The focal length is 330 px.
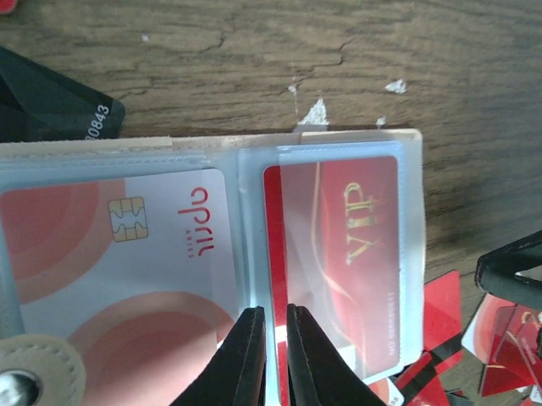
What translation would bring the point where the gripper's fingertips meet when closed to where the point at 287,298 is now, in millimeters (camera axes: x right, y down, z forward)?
(4, -4, 16)

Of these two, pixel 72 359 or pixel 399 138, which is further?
pixel 399 138

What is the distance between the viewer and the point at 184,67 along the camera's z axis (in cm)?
9.8

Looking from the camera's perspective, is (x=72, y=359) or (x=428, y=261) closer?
(x=72, y=359)

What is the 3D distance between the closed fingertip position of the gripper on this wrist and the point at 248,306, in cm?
1.4

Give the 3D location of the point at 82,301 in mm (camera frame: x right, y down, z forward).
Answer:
(-50, 25, 85)

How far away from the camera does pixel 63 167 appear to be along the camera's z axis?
83 mm

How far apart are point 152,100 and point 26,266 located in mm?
54

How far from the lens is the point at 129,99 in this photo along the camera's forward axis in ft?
0.30

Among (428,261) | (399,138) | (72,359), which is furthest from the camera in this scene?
(428,261)

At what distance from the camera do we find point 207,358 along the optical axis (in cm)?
9.9

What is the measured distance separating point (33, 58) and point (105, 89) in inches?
0.66

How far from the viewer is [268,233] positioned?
10.5cm

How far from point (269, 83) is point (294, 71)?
10 mm

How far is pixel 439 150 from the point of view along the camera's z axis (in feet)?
0.49

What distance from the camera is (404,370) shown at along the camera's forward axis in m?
0.15

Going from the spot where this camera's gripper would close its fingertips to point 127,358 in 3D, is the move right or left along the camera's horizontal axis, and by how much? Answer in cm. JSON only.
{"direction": "left", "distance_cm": 4.1}

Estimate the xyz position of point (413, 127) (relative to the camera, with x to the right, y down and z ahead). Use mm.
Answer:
(59, -33, 140)

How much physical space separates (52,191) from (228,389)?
0.06 metres

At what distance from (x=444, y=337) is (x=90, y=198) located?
17.3 centimetres

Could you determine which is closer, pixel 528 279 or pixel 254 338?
pixel 254 338

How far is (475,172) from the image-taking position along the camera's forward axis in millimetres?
162

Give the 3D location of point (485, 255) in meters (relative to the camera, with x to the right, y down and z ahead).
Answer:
(0.089, 0.021, 0.139)

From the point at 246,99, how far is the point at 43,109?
2.20 inches

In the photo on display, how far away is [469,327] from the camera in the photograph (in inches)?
6.97

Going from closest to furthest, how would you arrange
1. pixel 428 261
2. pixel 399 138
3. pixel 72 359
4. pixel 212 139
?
pixel 72 359 < pixel 212 139 < pixel 399 138 < pixel 428 261

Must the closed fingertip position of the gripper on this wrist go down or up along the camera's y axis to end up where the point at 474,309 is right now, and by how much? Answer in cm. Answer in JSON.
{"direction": "down", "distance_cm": 2.1}
